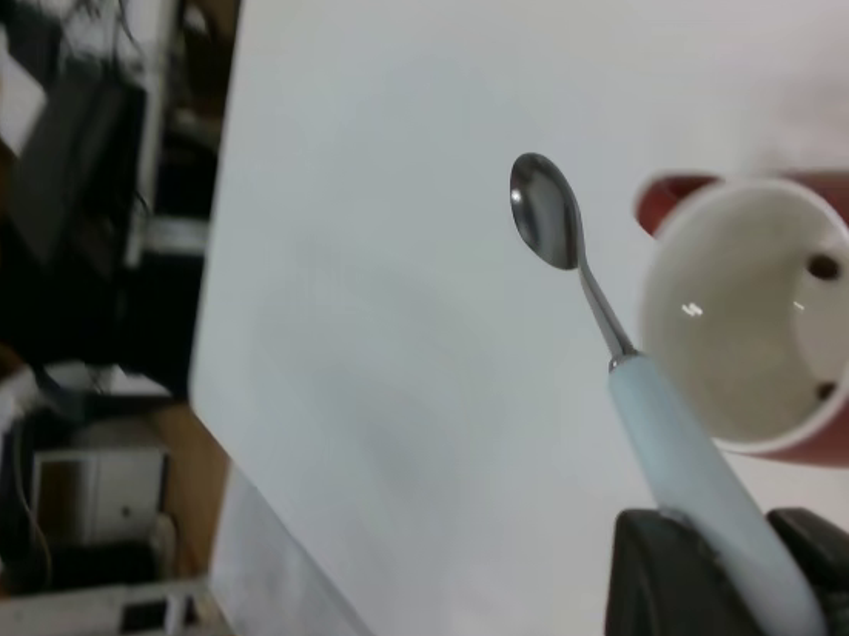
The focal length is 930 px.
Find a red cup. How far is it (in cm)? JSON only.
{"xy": [749, 314], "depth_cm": 30.2}
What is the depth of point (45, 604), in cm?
150.4
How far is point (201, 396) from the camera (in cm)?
85.5
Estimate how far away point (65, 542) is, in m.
2.967
